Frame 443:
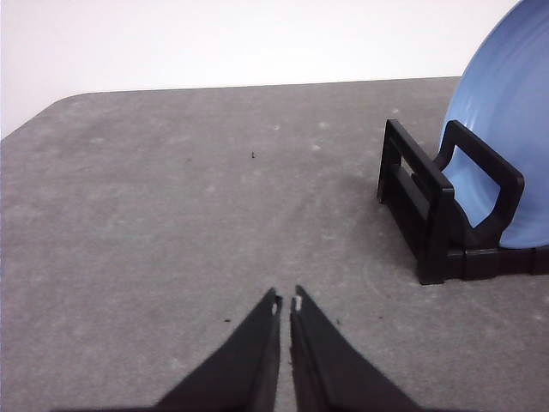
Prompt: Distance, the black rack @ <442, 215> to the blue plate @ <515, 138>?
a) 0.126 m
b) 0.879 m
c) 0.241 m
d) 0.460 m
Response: a) 0.126 m

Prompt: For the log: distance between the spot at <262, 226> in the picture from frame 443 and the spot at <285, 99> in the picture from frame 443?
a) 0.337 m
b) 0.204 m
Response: a) 0.337 m

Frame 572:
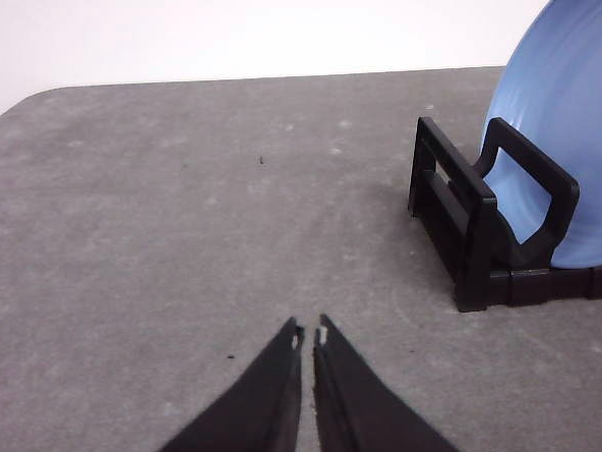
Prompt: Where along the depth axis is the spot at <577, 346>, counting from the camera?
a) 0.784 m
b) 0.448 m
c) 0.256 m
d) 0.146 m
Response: c) 0.256 m

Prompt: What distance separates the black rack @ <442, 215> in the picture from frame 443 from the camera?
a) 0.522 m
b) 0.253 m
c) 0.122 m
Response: b) 0.253 m

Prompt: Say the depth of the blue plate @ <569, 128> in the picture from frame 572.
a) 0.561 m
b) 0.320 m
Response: b) 0.320 m

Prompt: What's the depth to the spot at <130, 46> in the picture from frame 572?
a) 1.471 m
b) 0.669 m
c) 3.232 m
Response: b) 0.669 m

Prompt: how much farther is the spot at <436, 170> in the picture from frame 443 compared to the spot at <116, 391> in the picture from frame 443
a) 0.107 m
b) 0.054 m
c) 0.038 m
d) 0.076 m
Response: c) 0.038 m

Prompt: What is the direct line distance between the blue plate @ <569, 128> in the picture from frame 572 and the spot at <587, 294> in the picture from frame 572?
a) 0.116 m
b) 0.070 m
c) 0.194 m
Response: a) 0.116 m

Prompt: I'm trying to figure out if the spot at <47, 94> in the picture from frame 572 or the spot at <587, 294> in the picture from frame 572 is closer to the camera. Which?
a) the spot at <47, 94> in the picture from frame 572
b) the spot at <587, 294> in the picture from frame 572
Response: b) the spot at <587, 294> in the picture from frame 572

